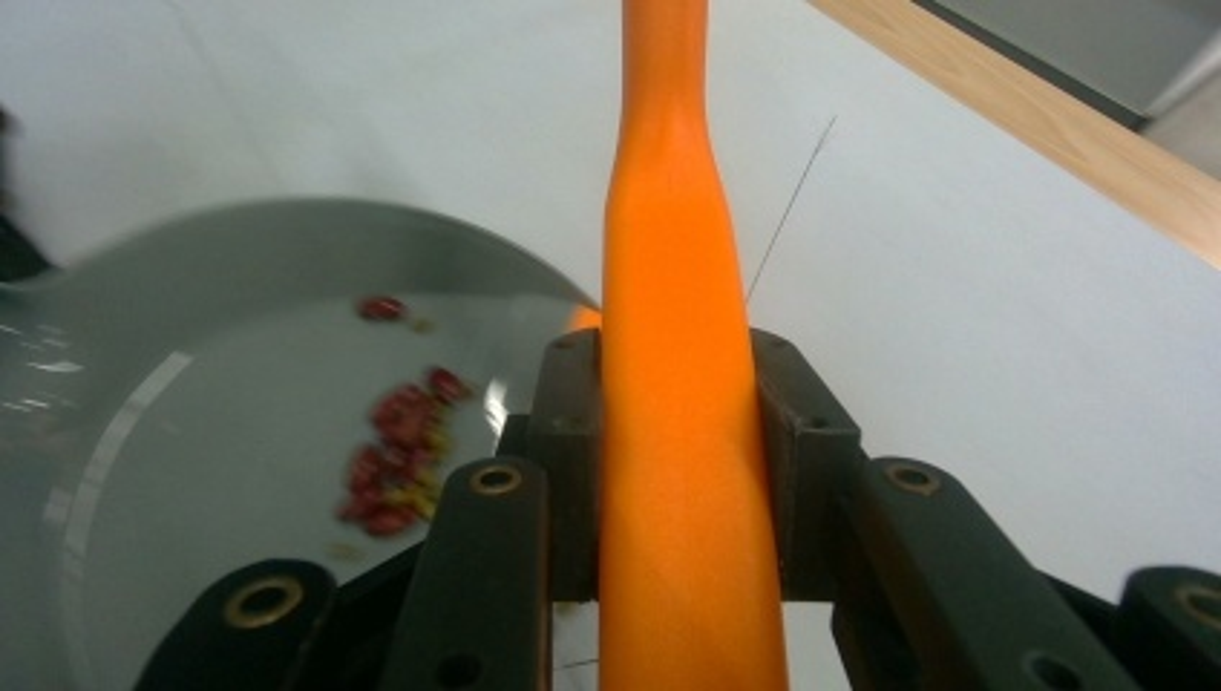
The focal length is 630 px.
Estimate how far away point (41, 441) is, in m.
0.175
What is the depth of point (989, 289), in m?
0.242
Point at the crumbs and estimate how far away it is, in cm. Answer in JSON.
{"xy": [395, 462], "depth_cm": 18.9}
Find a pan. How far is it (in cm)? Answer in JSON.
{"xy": [174, 401], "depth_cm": 19.4}
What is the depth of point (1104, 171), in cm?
31.9
